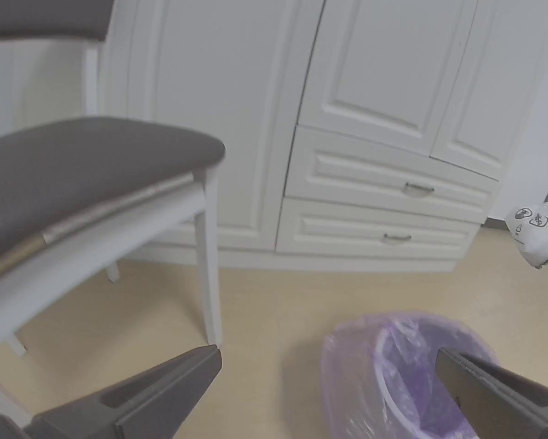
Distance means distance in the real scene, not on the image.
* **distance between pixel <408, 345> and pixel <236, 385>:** 35.4 centimetres
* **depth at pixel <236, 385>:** 43.2 centimetres
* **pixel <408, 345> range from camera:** 28.9 centimetres
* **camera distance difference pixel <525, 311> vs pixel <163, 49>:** 17.5 centimetres
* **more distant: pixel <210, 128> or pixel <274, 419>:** pixel <210, 128>
